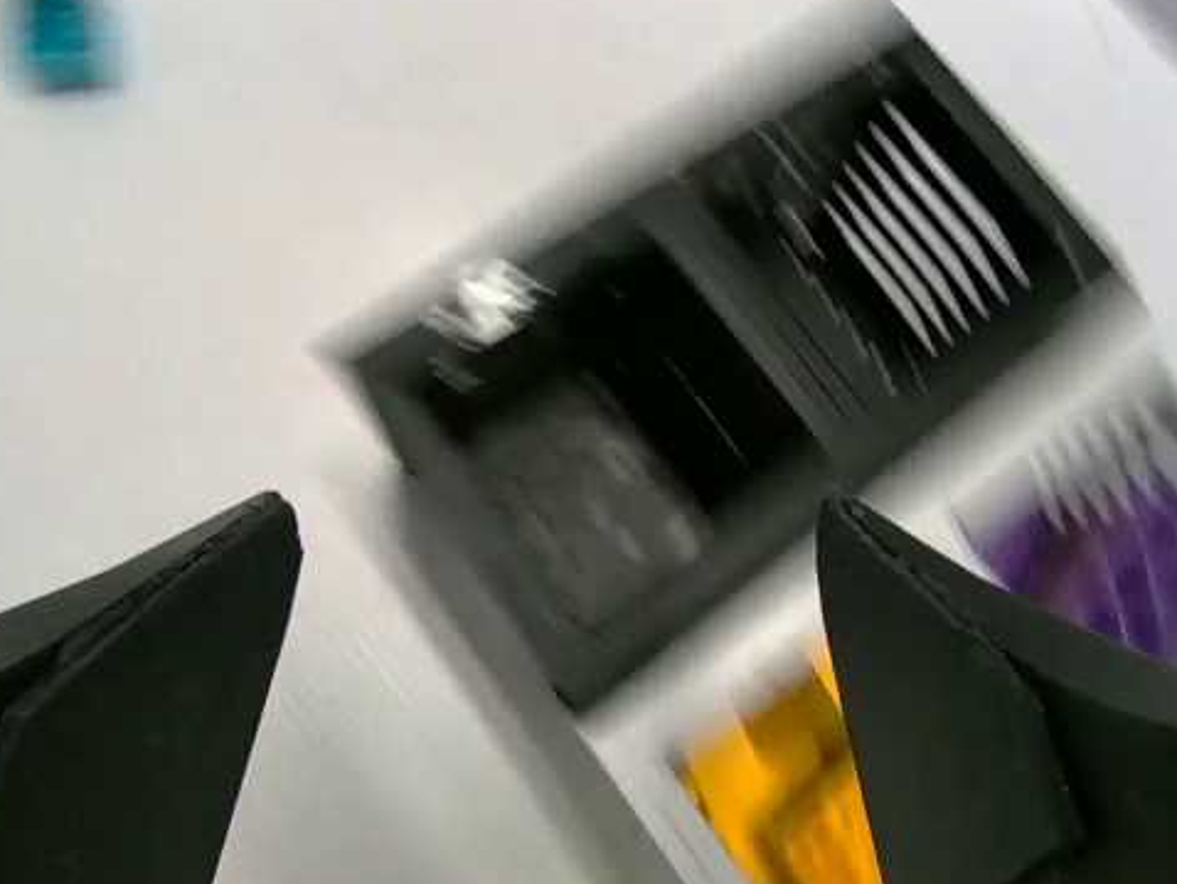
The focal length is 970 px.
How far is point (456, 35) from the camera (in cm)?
40.7
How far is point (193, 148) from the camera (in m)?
0.386
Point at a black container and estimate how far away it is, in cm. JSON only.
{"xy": [757, 328], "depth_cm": 24.4}
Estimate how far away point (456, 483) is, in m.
0.230
